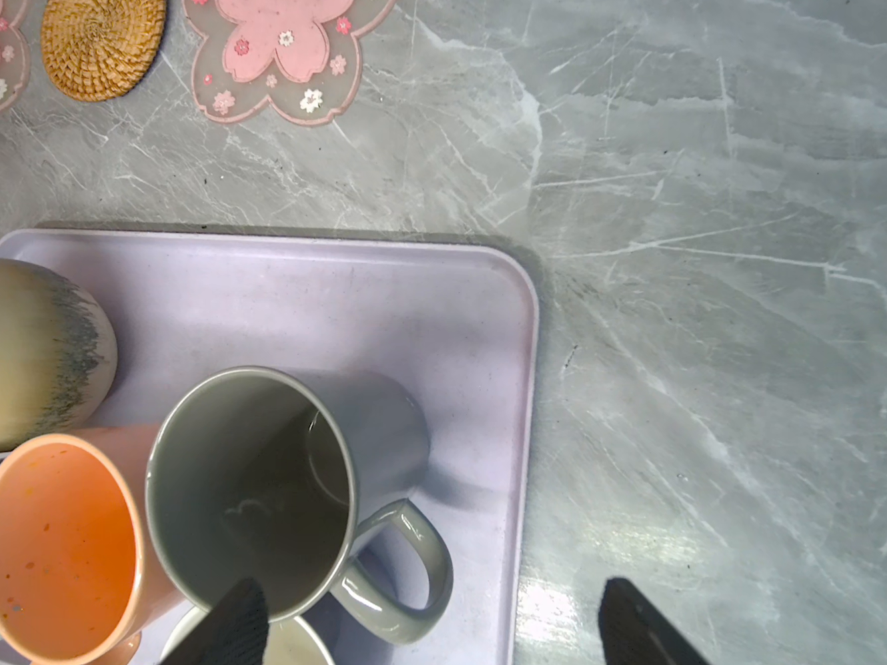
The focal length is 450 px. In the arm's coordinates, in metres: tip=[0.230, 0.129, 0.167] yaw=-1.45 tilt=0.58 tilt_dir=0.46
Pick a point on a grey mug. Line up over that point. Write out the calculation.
Grey mug: pixel (289, 459)
Where the gripper would land: (496, 472)
Gap right in the image ≈ -0.110 m
Gap up in the image ≈ 0.006 m
Image right, in the arm's axes = (cos(yaw), sin(yaw)) = (cos(-1.45), sin(-1.45)) = (0.121, -0.993)
Image up, in the arm's axes = (-sin(yaw), cos(yaw)) = (0.993, 0.121)
Move = gap right * image right + gap up * image up = -0.110 * (0.121, -0.993) + 0.006 * (0.993, 0.121) = (-0.007, 0.110) m
Target = tip + move = (0.230, 0.129) + (-0.007, 0.110) = (0.223, 0.239) m
Length of the move = sqrt((-0.007)^2 + 0.110^2) = 0.110 m
Lined up to begin with (within 0.02 m)? 0.110 >= 0.02, so no
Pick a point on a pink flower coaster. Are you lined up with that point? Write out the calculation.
Pink flower coaster: pixel (280, 14)
Where the gripper would land: (496, 472)
Gap right in the image ≈ -0.139 m
Gap up in the image ≈ 0.269 m
Image right, in the arm's axes = (cos(yaw), sin(yaw)) = (cos(-1.45), sin(-1.45)) = (0.121, -0.993)
Image up, in the arm's axes = (-sin(yaw), cos(yaw)) = (0.993, 0.121)
Move = gap right * image right + gap up * image up = -0.139 * (0.121, -0.993) + 0.269 * (0.993, 0.121) = (0.250, 0.171) m
Target = tip + move = (0.230, 0.129) + (0.250, 0.171) = (0.480, 0.300) m
Length of the move = sqrt(0.250^2 + 0.171^2) = 0.303 m
Lined up (within 0.02 m)? 0.303 >= 0.02, so no
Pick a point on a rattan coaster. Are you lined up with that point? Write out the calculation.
Rattan coaster: pixel (107, 5)
Where the gripper would land: (496, 472)
Gap right in the image ≈ -0.274 m
Gap up in the image ≈ 0.294 m
Image right, in the arm's axes = (cos(yaw), sin(yaw)) = (cos(-1.45), sin(-1.45)) = (0.121, -0.993)
Image up, in the arm's axes = (-sin(yaw), cos(yaw)) = (0.993, 0.121)
Move = gap right * image right + gap up * image up = -0.274 * (0.121, -0.993) + 0.294 * (0.993, 0.121) = (0.259, 0.308) m
Target = tip + move = (0.230, 0.129) + (0.259, 0.308) = (0.489, 0.437) m
Length of the move = sqrt(0.259^2 + 0.308^2) = 0.402 m
Lined up (within 0.02 m)? 0.402 >= 0.02, so no
